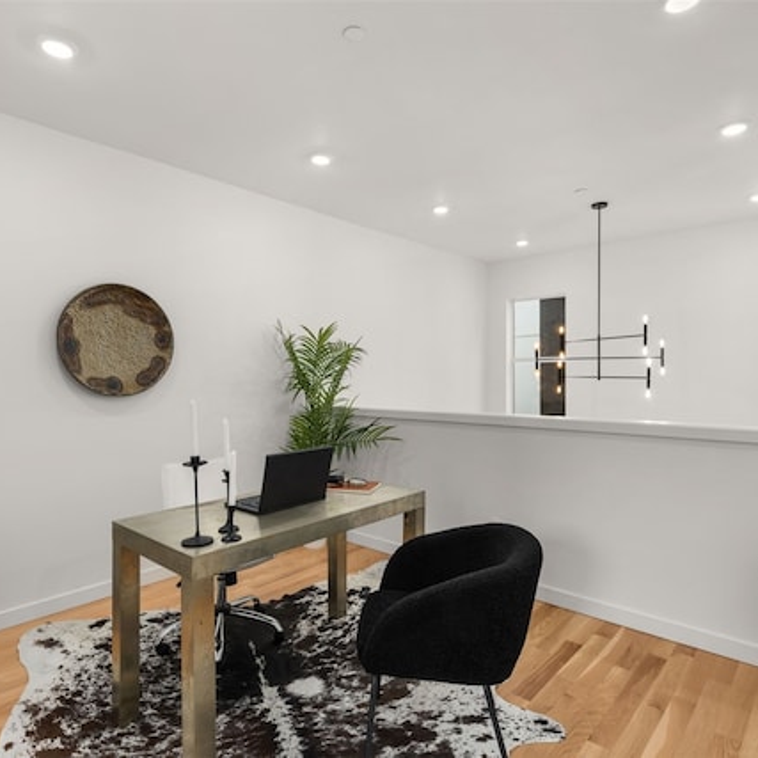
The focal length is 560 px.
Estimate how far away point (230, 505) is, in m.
1.901
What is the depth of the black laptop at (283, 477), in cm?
223.4
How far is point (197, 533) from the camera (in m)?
1.831
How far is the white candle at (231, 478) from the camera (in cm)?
204.4
